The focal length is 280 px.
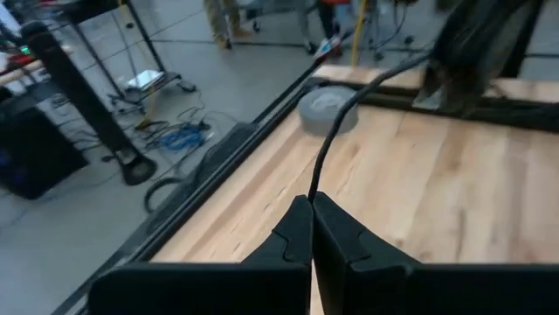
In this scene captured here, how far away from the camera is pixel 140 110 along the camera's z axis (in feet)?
8.36

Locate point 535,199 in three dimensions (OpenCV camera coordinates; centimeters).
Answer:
(38.2, 6.0, 42.1)

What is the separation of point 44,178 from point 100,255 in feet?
3.19

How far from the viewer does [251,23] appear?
12.243 ft

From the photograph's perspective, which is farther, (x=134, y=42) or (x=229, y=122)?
(x=134, y=42)

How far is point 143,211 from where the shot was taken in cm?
167.0

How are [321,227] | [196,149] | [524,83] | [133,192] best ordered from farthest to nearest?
[196,149]
[133,192]
[524,83]
[321,227]

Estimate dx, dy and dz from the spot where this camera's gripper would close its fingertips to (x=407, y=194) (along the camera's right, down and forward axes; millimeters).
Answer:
(202, 39, 366)

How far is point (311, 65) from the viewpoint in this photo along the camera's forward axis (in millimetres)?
2565

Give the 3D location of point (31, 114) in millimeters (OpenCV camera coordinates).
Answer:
(-1672, -306, 1867)

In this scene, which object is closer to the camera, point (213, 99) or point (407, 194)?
point (407, 194)

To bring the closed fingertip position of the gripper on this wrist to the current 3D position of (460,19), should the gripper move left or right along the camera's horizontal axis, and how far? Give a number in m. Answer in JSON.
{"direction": "right", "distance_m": 0.121}

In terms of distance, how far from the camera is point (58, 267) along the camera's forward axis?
150.1cm

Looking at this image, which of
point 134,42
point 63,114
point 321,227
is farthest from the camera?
point 134,42

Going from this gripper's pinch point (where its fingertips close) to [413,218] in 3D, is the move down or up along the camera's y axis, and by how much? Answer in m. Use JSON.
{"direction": "down", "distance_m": 0.072}

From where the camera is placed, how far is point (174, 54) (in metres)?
3.54

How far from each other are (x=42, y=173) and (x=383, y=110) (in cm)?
236.3

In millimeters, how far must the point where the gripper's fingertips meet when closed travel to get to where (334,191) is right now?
416

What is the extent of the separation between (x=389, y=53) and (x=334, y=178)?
2229 millimetres

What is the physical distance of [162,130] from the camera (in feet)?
7.40

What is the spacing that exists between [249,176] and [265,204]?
8.9 cm

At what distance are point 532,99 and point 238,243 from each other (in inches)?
25.51

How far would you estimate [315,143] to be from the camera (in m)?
0.62

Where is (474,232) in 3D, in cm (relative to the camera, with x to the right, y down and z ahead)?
(27.9, 10.4, 40.5)

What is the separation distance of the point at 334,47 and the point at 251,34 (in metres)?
1.32

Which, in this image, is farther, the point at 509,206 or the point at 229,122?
the point at 229,122

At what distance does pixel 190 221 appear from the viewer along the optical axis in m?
0.53
